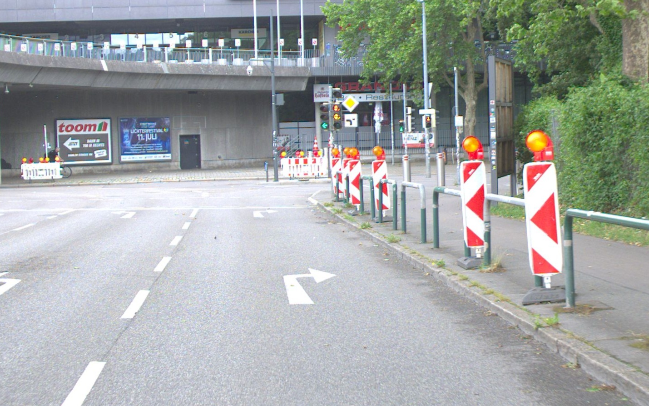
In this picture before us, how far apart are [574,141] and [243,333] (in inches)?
753

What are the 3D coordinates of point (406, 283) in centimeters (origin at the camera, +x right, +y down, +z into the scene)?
(96, 94, 1821)

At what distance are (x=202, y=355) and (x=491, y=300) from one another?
4.28m

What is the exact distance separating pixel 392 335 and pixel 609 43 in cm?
2934

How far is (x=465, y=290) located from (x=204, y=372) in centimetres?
662

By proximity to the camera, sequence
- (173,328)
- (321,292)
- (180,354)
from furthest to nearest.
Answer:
(321,292), (173,328), (180,354)

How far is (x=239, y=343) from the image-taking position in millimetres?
12634

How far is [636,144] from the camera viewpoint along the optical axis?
86.4 feet

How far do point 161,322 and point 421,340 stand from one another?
2.70m

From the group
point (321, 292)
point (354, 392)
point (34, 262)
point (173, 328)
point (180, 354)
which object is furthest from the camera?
point (34, 262)

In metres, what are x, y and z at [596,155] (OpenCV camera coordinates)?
(4.94, -0.85, 28.12)

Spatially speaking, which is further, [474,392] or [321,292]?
[321,292]

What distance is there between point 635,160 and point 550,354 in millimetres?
15154

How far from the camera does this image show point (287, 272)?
66.3 ft

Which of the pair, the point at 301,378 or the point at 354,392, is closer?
the point at 354,392

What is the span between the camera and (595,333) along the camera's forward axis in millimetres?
11806

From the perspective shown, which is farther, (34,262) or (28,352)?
(34,262)

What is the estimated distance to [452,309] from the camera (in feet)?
49.8

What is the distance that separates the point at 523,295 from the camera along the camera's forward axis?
49.7 feet

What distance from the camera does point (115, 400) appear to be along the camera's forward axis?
384 inches

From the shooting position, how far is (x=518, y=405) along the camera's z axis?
943cm

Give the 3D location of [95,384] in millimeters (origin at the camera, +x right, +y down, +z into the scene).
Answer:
(-1532, 1201, 10442)

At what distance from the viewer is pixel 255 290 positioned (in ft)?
57.4
